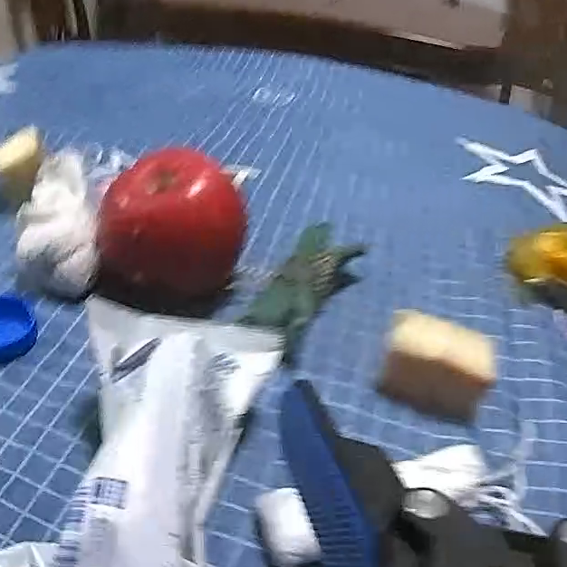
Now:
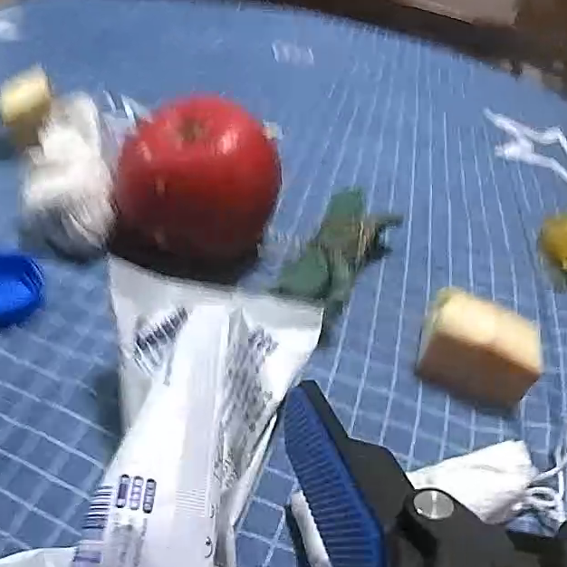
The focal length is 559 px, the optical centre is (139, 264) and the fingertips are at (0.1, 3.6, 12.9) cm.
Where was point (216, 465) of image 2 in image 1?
[181, 470]
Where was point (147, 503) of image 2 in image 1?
[120, 500]
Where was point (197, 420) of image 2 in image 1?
[164, 433]
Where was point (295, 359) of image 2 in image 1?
[256, 379]
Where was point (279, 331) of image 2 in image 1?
[242, 355]
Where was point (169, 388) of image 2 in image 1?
[141, 406]
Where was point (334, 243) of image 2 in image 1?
[299, 274]
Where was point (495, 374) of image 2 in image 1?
[450, 385]
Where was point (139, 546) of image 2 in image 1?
[113, 537]
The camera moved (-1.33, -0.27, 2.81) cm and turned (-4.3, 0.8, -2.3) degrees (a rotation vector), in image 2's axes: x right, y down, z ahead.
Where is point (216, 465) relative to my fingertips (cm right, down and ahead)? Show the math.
Same point in image 1: (181, 470)
Lens distortion: small
With the camera's turn undone = (181, 470) rotated by (4.3, -0.8, 2.3) degrees = (165, 425)
Disparity in x = 165 - 216 = -51 px
Pixels from centre = 165 - 139 = 26 px
Depth = (focal length * move right - pixels from centre * move ahead) / disparity = (559 * (-1.33) - 26 * 2.81) / (-51) = (-743.47 - 73.06) / (-51) = -816.53 / (-51) = 16.0 cm
Right of the camera ≈ 2.3 cm
Down from the camera ≈ 6.1 cm
From the fingertips = (right, down, depth) - fingertips = (2.3, 6.1, 16.0) - (0.1, 3.6, 12.9) = (2.2, 2.5, 3.1) cm
Between the fingers? no
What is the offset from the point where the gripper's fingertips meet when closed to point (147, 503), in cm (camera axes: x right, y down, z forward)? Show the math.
Same point in image 1: (120, 500)
Lens distortion: noticeable, but triangulation still works here
With the camera's turn undone = (120, 500) rotated by (4.3, -0.8, 2.3) degrees = (104, 451)
Disparity in y = 451 - 503 = -52 px
Pixels from centre = 451 - 264 = 187 px
Depth = (focal length * move down - pixels from centre * move ahead) / disparity = (559 * (-0.27) - 187 * 2.81) / (-52) = (-150.93 - 525.47) / (-52) = -676.4 / (-52) = 13.0 cm
Right of the camera ≈ 0.2 cm
Down from the camera ≈ 6.0 cm
From the fingertips = (right, down, depth) - fingertips = (0.2, 6.0, 13.0) - (0.1, 3.6, 12.9) = (0.1, 2.4, 0.1) cm
Between the fingers? no
